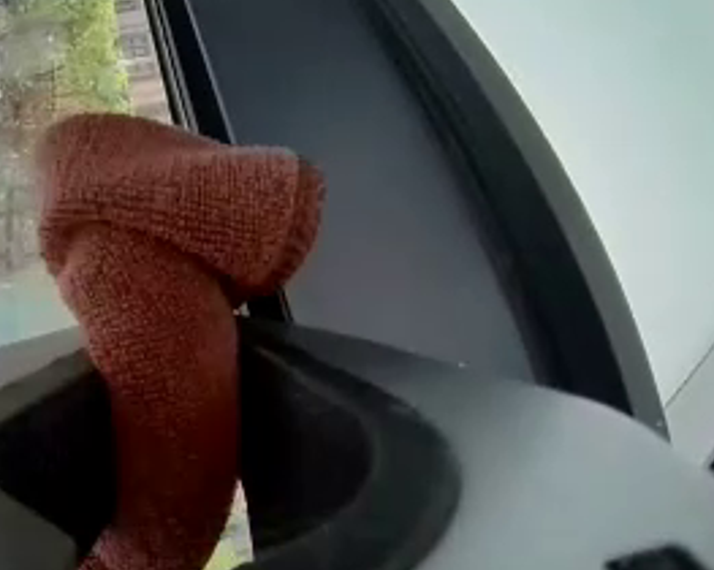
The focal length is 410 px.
<question>If you measured from the camera, would pixel (259,229) or pixel (471,310) be closer? Tell me briefly.</question>
<answer>Pixel (259,229), I think.</answer>
<question>How far back from the lens is pixel (498,93) (cm)? Tell me briefly.</question>
<answer>Roughly 12.6 centimetres.</answer>
<question>For this image, determine the depth of pixel (270,63). Measure in cm. Tell me briefly.</question>
<answer>12.3 centimetres from the camera.</answer>
<question>what depth is pixel (495,289) at
Measure in cm. Answer in a sentence.</question>
<answer>Pixel (495,289) sits about 13.3 centimetres away.</answer>
<question>the depth at pixel (376,55) (cm)? Tell me briefly.</question>
<answer>Maybe 13.6 centimetres.</answer>
<question>what depth is pixel (101,289) at
Measure in cm. Answer in a sentence.</question>
<answer>I'd estimate 7.3 centimetres.</answer>
